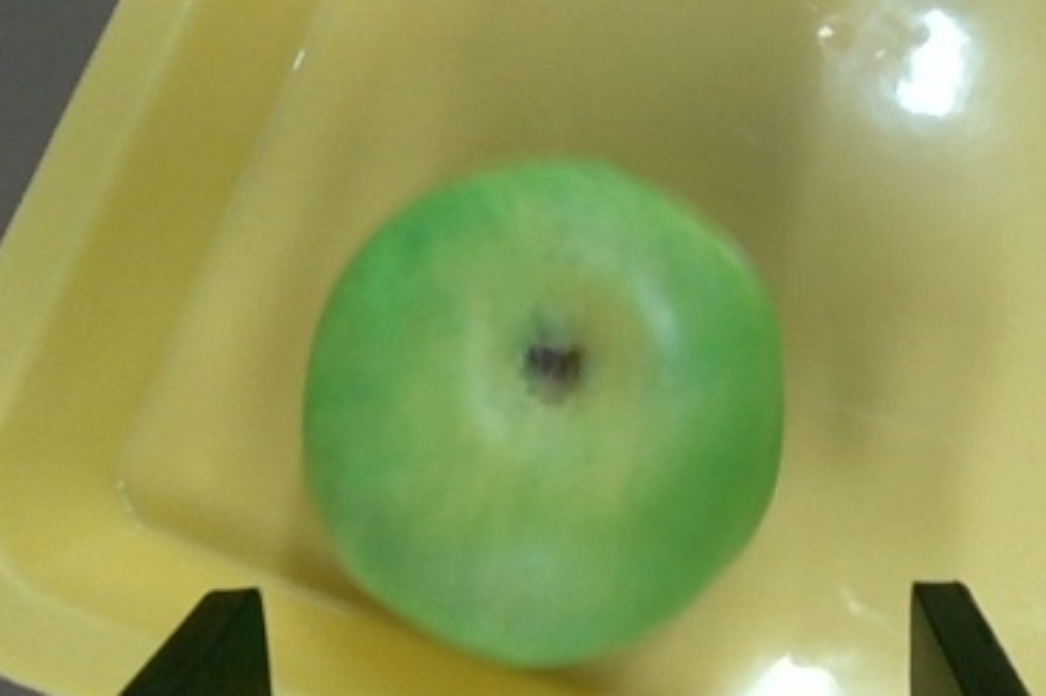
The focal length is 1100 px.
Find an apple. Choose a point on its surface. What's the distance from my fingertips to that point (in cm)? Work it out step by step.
Where the fingertips would meet: pixel (589, 607), depth ≈ 16.4 cm
Apple: pixel (545, 401), depth ≈ 14.5 cm
Ahead = object depth - fingertip depth = 14.5 - 16.4 = -1.9 cm
Right of the fingertips ≈ -0.5 cm
Down from the fingertips ≈ -3.4 cm
Distance = √(ahead² + right² + down²) = √((-1.9)² + (-0.5)² + (-3.4)²) = 3.9 cm
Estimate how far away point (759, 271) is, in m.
0.218
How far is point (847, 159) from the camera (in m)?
0.224
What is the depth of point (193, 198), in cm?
21.6
